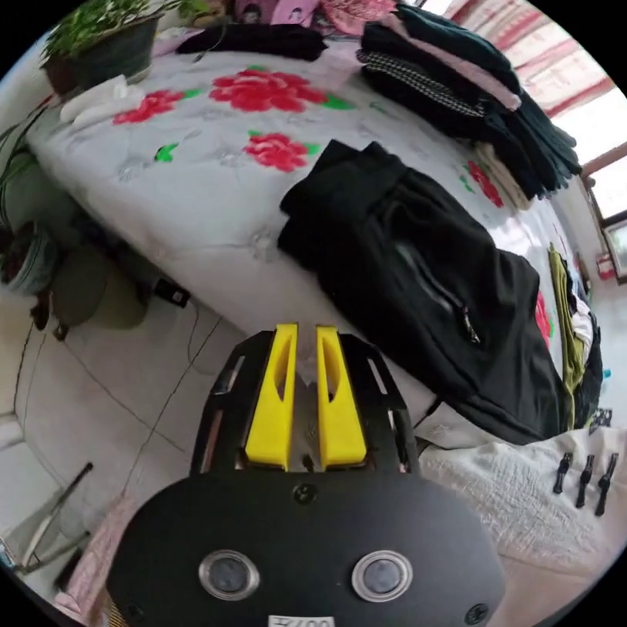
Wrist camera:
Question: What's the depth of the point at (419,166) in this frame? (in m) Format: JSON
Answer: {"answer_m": 0.298}

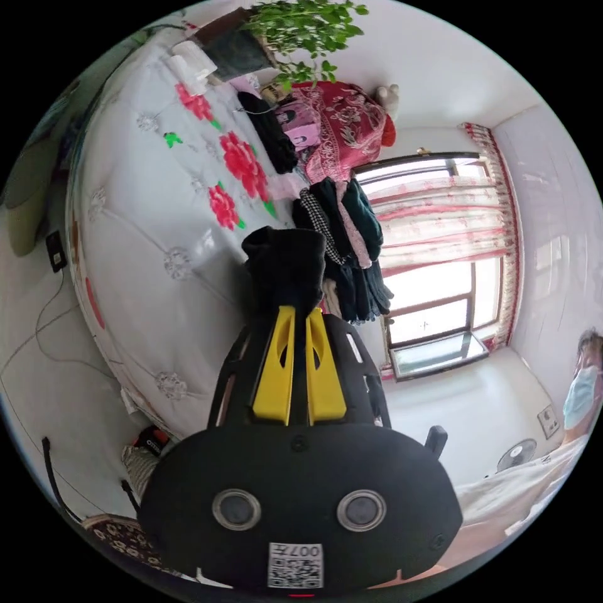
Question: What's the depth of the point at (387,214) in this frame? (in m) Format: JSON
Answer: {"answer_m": 1.667}

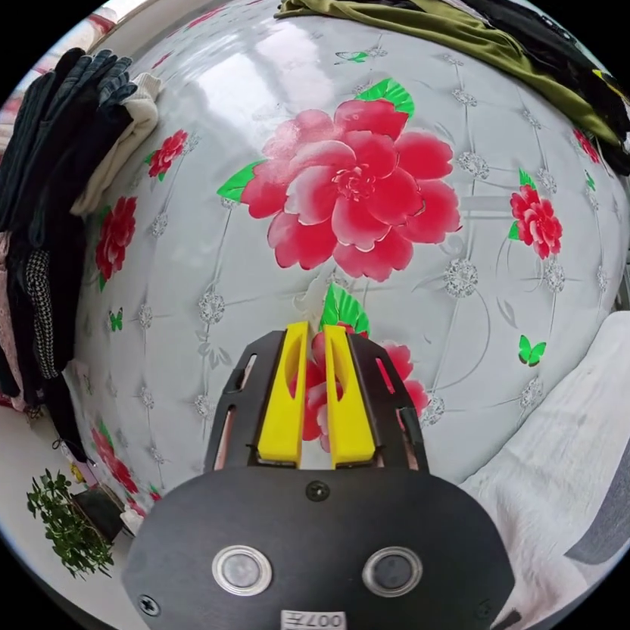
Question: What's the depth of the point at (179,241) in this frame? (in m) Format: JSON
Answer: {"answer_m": 0.199}

